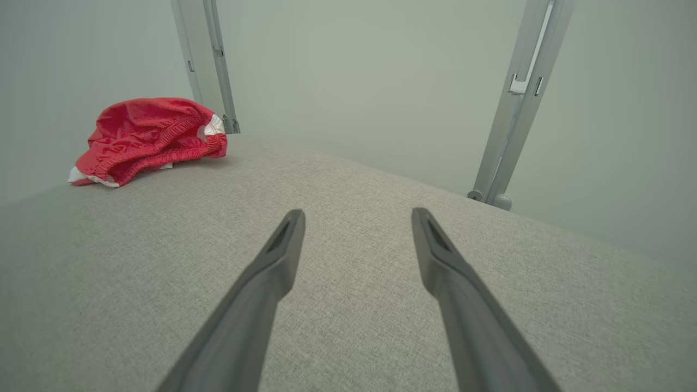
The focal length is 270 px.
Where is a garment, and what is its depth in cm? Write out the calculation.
Pixel: (147, 136)
Endpoints: (81, 156), (216, 116)
Apparent size = √((216 − 81)² + (156 − 116)²) = 141 px
Actual size ≈ 21.6 cm
Depth = focal length × actual size / apparent size = 270 × 21.6 / 141 = 41.4 cm
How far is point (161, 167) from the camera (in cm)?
42.3
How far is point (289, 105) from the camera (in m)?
0.911
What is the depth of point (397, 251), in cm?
26.6
